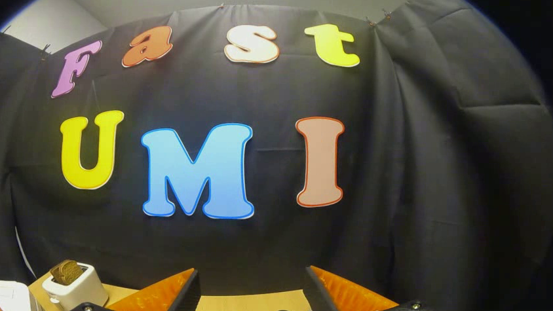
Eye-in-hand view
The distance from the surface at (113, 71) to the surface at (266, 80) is 58 cm.
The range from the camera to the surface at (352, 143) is 63 cm.
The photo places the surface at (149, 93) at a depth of 56 cm.
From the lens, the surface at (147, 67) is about 57 cm away.
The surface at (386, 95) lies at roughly 66 cm from the camera.
